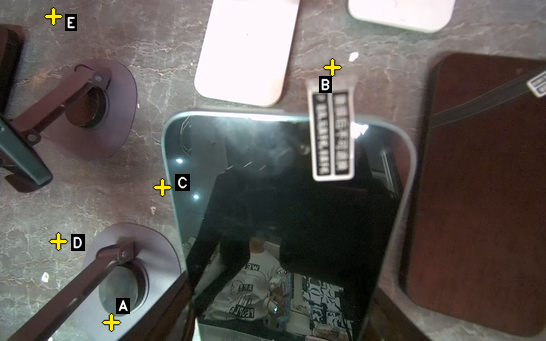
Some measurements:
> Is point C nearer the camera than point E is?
yes
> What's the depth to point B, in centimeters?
13.9 cm
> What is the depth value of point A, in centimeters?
14.1 cm
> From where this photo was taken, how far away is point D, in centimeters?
15.4 cm
